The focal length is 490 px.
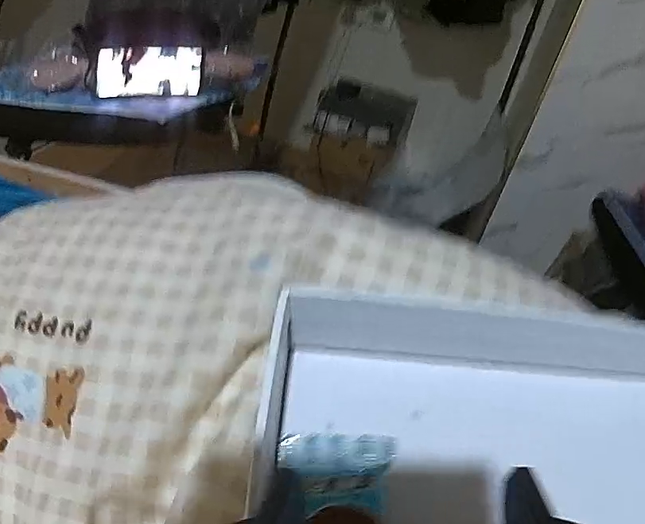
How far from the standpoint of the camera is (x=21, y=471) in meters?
0.177

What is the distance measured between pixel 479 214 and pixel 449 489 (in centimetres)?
118.3

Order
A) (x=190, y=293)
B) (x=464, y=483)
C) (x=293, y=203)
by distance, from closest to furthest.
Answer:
(x=464, y=483), (x=190, y=293), (x=293, y=203)

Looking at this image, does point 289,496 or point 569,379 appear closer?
point 289,496

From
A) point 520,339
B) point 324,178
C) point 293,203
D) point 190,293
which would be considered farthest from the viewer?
point 324,178

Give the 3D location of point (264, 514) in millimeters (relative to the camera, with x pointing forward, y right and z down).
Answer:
(90, -13, 51)

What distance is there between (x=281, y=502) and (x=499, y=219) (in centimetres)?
119.1

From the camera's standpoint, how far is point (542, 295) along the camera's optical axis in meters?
0.232

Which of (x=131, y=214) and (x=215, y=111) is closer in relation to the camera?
(x=131, y=214)

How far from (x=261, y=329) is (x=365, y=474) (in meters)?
0.071

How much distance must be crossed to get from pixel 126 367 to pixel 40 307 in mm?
71

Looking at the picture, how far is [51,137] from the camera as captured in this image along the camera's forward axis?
23.94 inches

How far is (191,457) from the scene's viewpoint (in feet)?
0.558

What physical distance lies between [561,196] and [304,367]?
1101 mm

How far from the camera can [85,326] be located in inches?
8.31

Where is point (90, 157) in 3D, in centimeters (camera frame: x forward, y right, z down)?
(62.4, -32.7, -15.7)

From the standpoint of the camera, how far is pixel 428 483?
0.167 m

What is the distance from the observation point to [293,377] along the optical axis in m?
0.199

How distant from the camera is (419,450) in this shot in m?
0.177

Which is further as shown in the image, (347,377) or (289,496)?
(347,377)

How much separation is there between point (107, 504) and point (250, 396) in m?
0.073

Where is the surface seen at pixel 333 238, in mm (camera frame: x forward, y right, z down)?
(226, 5, -11)

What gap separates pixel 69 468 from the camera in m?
0.171
